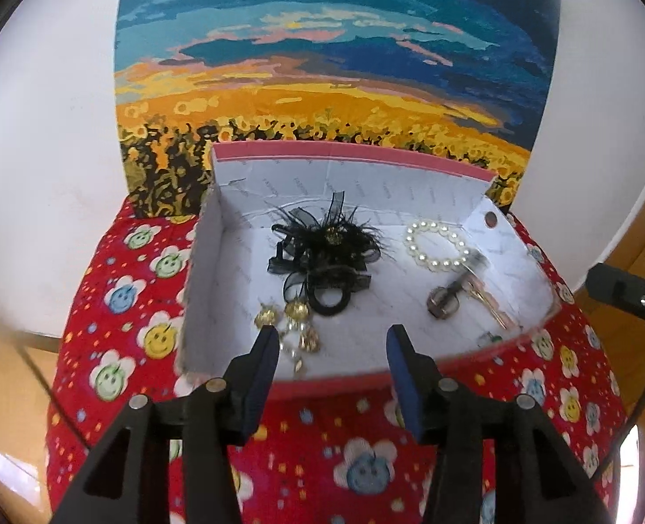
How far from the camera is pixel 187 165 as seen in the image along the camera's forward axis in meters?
0.228

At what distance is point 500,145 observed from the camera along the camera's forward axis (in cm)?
25.8

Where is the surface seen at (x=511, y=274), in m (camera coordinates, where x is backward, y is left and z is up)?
(-0.231, -0.196, -0.012)

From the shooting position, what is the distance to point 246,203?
23.6cm

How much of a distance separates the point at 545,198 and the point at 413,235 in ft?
1.167

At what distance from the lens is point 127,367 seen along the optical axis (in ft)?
0.467

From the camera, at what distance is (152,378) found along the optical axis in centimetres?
14.3

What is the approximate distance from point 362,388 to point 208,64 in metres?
0.278

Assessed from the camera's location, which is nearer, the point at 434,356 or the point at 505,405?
the point at 505,405

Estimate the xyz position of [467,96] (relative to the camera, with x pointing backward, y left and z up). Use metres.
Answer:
(-0.218, -0.152, 0.177)

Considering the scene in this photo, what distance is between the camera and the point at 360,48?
0.182m

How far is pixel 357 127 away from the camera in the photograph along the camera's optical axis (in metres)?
0.234

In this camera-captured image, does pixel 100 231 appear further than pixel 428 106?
Yes

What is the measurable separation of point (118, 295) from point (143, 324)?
44 mm

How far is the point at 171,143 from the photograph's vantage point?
0.210 meters

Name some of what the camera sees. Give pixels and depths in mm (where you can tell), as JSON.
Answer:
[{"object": "red smiley-flower cloth", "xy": [127, 321], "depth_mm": 167}, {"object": "pink hair clip", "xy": [489, 301], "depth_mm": 222}, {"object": "gold-and-pearl earrings", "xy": [295, 329], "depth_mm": 183}, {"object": "black feathered hair tie", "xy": [326, 254]}, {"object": "pearl bracelet", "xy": [438, 246]}, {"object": "white box", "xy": [206, 268], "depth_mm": 181}]

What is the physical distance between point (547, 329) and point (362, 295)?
8.18 inches

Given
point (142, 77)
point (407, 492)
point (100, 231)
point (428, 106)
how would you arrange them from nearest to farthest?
1. point (407, 492)
2. point (142, 77)
3. point (428, 106)
4. point (100, 231)
